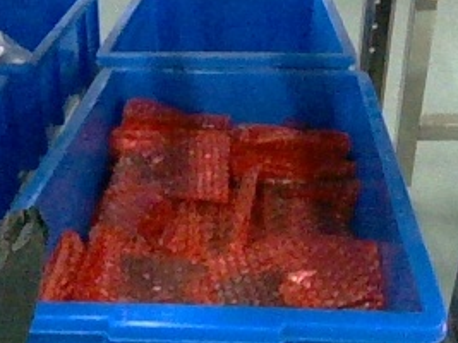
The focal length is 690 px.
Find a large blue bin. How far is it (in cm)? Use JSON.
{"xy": [204, 23], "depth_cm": 133.8}
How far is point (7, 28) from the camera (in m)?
1.350
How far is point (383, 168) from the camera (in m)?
0.672
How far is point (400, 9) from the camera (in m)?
1.185
